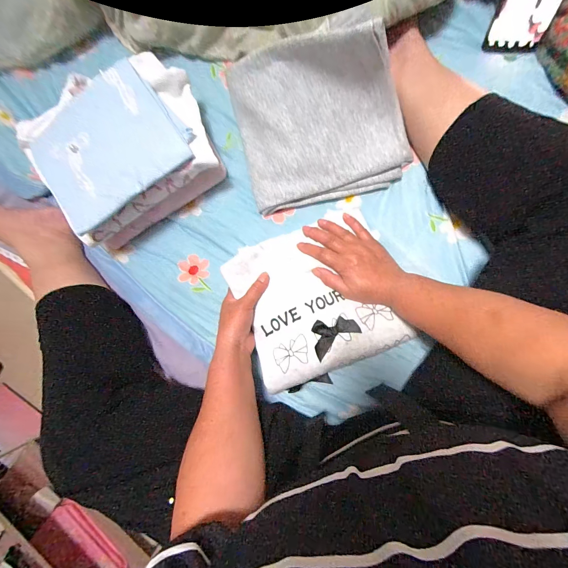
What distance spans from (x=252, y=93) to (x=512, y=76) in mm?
398

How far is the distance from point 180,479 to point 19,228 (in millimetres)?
480

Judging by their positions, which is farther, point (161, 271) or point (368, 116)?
point (161, 271)

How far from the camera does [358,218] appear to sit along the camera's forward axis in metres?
0.457

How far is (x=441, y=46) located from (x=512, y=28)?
0.322ft

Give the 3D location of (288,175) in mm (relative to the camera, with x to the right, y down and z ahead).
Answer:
(7, -168, 449)

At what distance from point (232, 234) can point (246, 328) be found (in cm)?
17.2

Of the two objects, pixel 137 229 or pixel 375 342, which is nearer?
pixel 375 342

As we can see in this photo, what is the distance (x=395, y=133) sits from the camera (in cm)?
43.7

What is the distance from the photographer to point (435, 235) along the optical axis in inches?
17.13

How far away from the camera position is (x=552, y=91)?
0.424 m

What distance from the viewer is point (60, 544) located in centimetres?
98.6

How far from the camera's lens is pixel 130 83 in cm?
40.2

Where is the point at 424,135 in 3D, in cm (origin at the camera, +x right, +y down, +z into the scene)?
(20.7, -21.9, 42.7)

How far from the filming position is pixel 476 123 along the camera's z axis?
38.0 centimetres

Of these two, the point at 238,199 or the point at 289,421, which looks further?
the point at 238,199

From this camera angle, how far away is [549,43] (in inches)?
16.50

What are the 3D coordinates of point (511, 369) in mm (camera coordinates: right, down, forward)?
(212, 79, 269)

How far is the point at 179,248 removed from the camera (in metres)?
0.503

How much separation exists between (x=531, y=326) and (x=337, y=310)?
0.222 m

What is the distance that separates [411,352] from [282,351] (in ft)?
0.650
